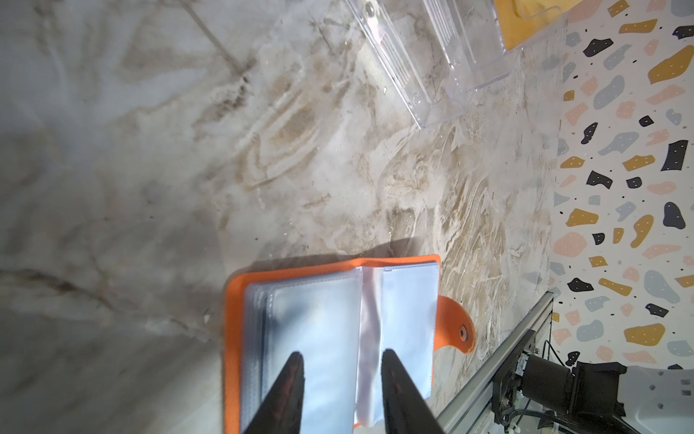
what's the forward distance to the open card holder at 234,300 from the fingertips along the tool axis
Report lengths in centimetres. 1.9 centimetres
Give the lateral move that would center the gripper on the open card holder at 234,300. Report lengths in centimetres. 4.5 centimetres left
